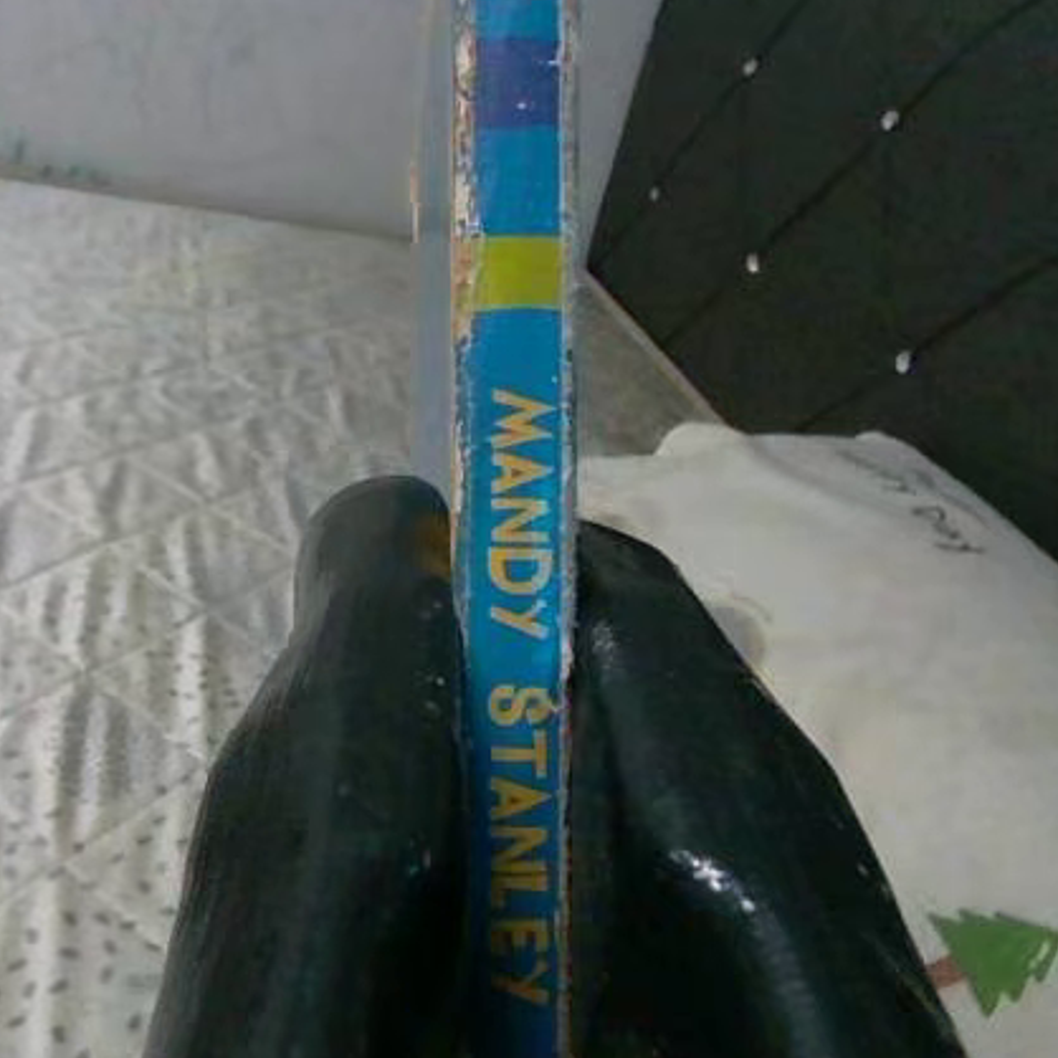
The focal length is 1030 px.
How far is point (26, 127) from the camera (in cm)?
131.0
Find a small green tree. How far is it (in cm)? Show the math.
Pixel: (1003, 952)
Opposite edges: (989, 1013), (996, 915)
Size in pixels = sqrt((996 - 989)^2 + (1013 - 915)^2) = 98 px
Physical size: about 4.0 cm
Distance from the camera = focal length * physical size / size in pixels = 1030 * 4.0 / 98 = 42.0 cm
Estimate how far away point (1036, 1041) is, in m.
0.409
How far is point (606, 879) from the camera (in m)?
0.062
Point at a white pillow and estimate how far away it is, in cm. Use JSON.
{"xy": [1021, 750], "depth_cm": 49.6}
